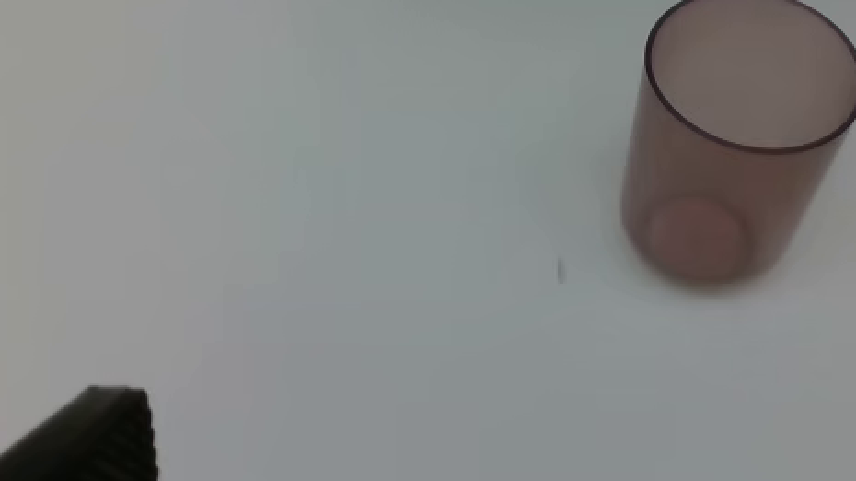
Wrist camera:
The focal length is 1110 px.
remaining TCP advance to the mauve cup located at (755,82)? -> approx. 263 millimetres
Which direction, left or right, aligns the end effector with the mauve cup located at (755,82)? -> right
